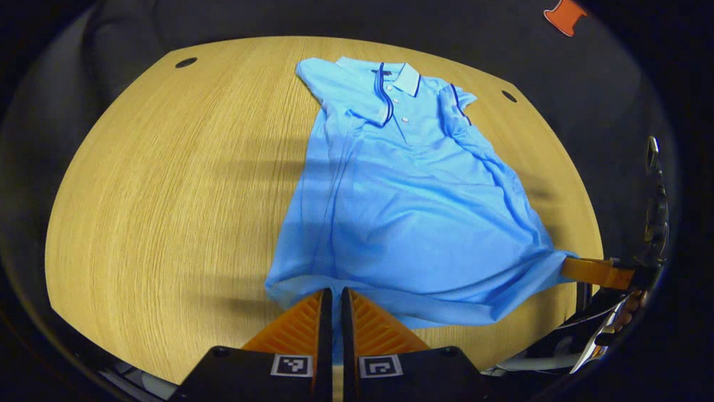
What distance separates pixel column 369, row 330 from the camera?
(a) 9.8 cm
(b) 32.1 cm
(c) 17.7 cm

a

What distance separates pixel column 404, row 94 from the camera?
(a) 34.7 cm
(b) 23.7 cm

a

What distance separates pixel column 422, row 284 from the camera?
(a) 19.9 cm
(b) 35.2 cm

a

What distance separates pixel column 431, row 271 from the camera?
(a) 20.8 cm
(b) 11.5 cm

a

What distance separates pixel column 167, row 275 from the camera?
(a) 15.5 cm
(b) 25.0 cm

a

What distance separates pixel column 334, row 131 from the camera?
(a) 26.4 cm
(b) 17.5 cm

a

